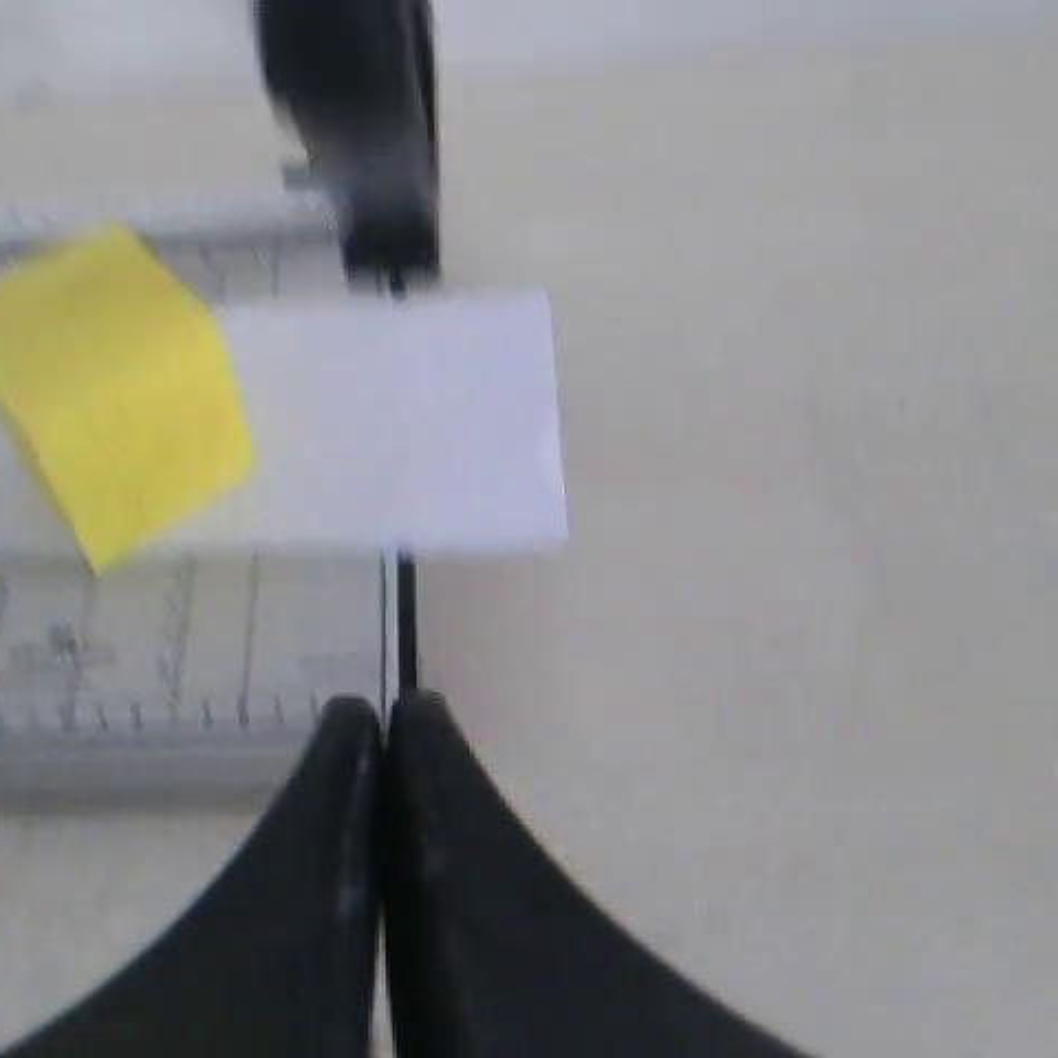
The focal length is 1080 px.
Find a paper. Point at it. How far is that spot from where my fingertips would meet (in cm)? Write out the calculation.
Where the fingertips would meet: pixel (384, 773), depth ~ 12.0 cm
Paper: pixel (100, 362), depth ~ 30.6 cm
Forward = object depth - fingertip depth = 30.6 - 12.0 = 18.6 cm
Right of the fingertips ~ -8.1 cm
Down from the fingertips ~ -6.6 cm
Distance = sqrt(forward**2 + right**2 + down**2) = sqrt(18.6**2 + (-8.1)**2 + (-6.6)**2) = 21.3 cm
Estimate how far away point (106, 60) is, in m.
0.559
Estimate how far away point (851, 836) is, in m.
0.308
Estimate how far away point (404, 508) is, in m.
0.341
